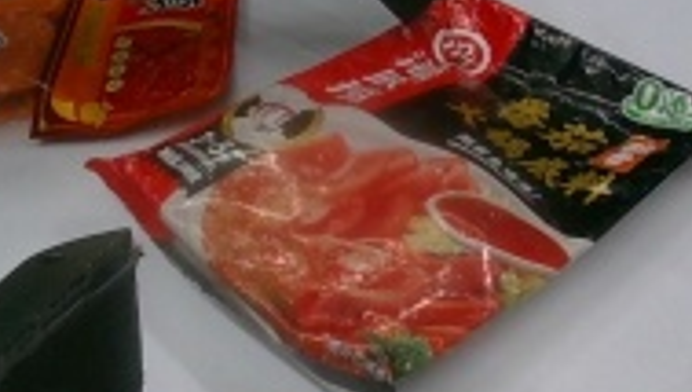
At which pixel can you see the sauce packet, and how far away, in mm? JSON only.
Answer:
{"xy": [419, 210], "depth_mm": 278}

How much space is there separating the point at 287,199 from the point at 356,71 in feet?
0.27

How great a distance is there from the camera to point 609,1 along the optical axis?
1.404ft

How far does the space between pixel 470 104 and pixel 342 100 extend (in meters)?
0.05

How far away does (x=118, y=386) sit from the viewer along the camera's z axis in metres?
0.09

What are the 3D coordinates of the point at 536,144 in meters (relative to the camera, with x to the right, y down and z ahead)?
(0.073, -0.019, 0.305)

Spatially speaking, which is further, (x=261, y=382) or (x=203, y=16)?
(x=203, y=16)

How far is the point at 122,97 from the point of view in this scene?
37.3cm

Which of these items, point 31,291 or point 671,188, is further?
point 671,188

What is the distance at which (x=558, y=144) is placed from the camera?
0.997ft

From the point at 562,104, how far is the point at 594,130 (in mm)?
20

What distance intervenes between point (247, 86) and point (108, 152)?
7.4cm

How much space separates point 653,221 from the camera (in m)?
0.30

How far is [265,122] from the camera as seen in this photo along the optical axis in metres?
0.32

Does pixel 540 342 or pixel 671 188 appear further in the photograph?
pixel 671 188

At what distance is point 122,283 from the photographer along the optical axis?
0.09 metres

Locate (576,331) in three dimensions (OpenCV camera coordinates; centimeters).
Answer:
(7.9, 4.6, 26.6)

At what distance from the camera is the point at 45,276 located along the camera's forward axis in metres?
0.08
